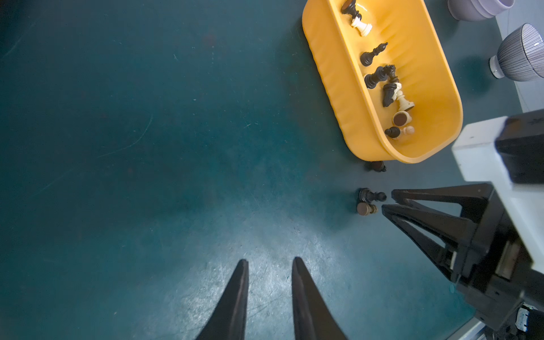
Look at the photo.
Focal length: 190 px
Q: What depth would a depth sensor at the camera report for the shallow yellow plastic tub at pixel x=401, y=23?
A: Approximately 277 millimeters.
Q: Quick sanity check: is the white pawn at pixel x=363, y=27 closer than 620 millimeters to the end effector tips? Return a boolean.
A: True
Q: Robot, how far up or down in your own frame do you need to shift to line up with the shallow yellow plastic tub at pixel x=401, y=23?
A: Go 137 millimeters up.
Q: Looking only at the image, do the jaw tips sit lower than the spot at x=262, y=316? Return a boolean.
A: False.
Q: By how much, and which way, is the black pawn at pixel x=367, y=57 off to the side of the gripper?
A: Probably 143 millimeters to the right.
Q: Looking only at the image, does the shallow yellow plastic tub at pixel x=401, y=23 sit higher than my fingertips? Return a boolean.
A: True.
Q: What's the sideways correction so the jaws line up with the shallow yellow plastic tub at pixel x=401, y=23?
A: It's 192 millimeters to the right.
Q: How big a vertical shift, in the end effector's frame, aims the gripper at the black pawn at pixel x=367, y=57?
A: Move 95 millimeters up.
